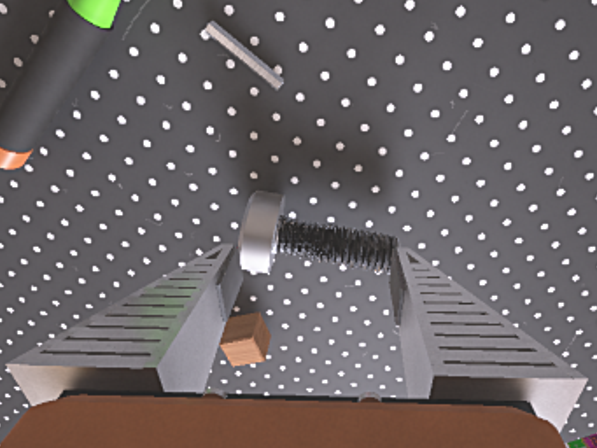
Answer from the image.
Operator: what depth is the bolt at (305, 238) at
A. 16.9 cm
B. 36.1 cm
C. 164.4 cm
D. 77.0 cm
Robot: A
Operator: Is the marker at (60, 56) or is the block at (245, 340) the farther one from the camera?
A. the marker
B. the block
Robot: B
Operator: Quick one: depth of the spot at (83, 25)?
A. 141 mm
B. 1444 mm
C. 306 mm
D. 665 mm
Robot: A
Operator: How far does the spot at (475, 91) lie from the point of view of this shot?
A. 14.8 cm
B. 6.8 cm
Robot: A
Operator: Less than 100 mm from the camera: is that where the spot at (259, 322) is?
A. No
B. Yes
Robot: A
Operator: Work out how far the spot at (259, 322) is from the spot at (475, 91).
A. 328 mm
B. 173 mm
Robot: B
